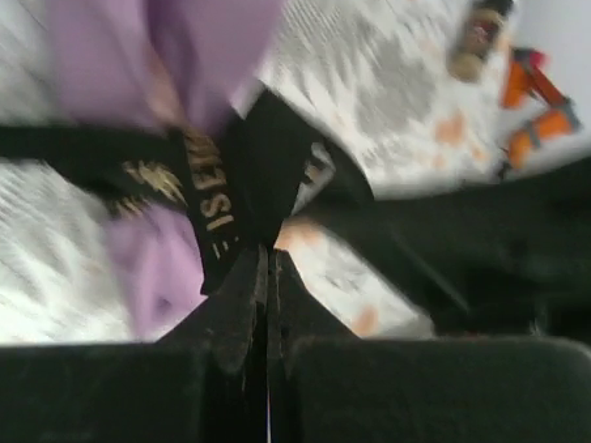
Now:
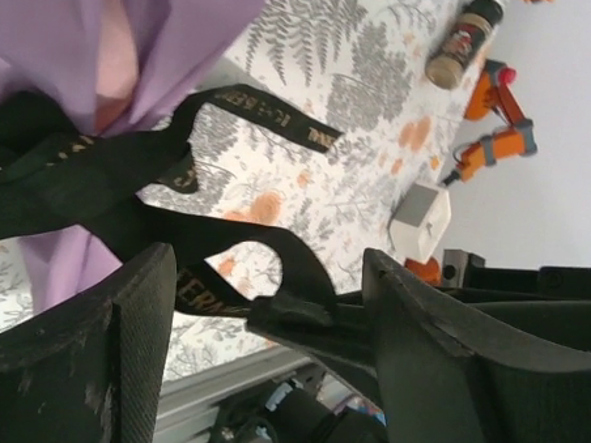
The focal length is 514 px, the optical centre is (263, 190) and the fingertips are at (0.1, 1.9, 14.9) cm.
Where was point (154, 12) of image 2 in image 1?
[185, 59]
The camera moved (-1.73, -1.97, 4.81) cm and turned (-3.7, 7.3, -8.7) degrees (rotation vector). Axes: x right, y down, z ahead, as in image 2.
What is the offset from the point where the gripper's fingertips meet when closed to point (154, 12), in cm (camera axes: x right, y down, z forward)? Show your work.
Same point in image 1: (185, 59)
Lens distortion: small
Without the rotation = (185, 59) rotated by (3.7, -7.3, 8.7) degrees = (139, 3)
Parallax in x = 139 - 154 = -15 px
Pixels from centre = 139 - 263 = -124 px
Depth = (focal length × move right - pixels from centre × move ahead) / parallax = (514 × (-1.73) - (-124) × 4.81) / (-15) = (-889.22 - (-596.44)) / (-15) = -292.78 / (-15) = 19.5 cm
Right of the camera = (x - centre x) × depth / focal length = (154 - 263) × 19.5 / 514 = -4.1 cm
Down from the camera = (y - centre y) × depth / focal length = (12 - 190) × 19.5 / 514 = -6.8 cm
From the fingertips = (right, down, depth) - fingertips = (-4.1, -6.8, 19.5) - (0.1, 1.9, 14.9) = (-4.2, -8.7, 4.6) cm
Is that point where the fingertips would close? no
